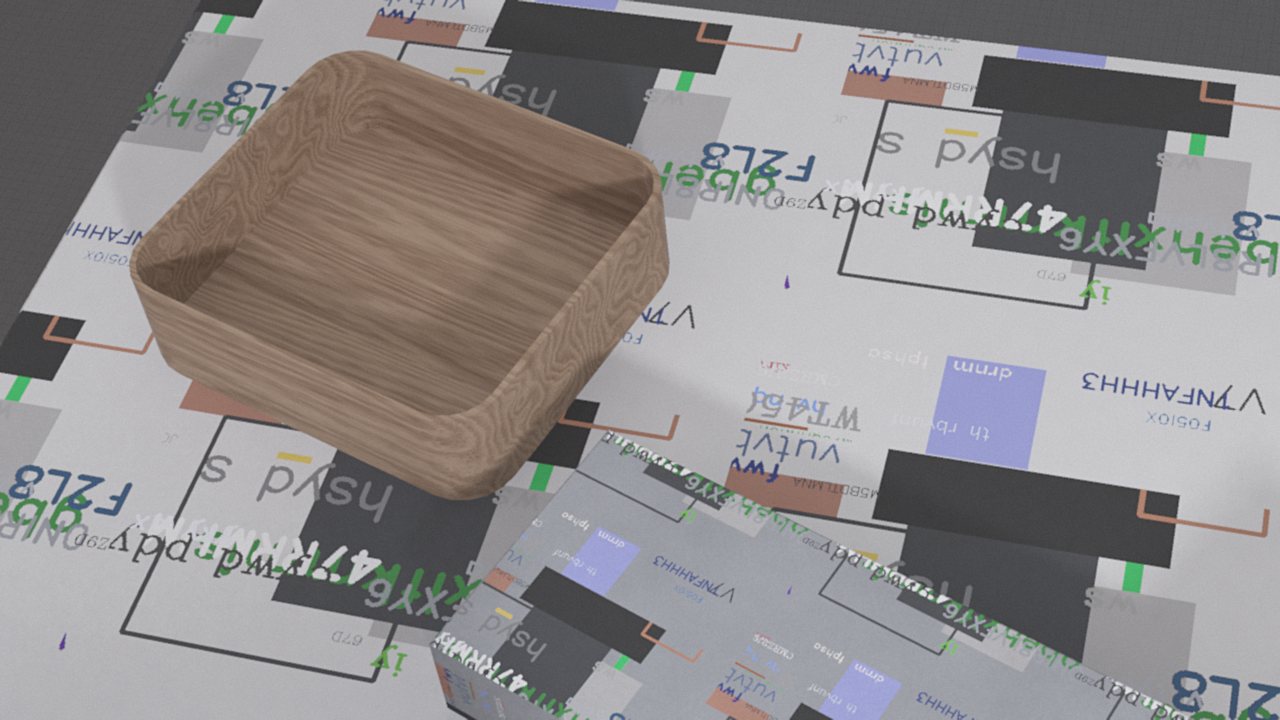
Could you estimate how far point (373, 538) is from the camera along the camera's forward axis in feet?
2.025

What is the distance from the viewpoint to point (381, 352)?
2.158 feet

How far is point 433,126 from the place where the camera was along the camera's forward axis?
2.307 ft

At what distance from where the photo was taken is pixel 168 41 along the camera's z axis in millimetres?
1919

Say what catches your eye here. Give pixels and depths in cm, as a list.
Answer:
- tray [406,270]: 67.9 cm

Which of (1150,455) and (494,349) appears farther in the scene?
(494,349)

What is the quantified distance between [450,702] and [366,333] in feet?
0.450

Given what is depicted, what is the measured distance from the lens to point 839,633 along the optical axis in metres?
0.545

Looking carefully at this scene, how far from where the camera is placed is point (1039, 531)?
1.969 feet

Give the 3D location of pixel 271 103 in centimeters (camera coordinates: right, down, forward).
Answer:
(-12.6, -8.7, 73.8)

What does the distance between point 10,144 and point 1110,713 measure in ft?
4.929

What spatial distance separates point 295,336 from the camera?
66.5 centimetres

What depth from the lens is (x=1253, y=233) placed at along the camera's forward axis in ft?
2.177

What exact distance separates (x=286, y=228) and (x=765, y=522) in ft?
0.692

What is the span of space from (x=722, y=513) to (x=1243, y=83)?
25.6cm

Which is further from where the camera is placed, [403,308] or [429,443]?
[403,308]

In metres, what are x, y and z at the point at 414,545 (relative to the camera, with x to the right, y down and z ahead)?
(-0.064, 0.053, 0.615)

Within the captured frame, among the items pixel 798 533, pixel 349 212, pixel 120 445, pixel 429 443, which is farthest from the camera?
pixel 349 212
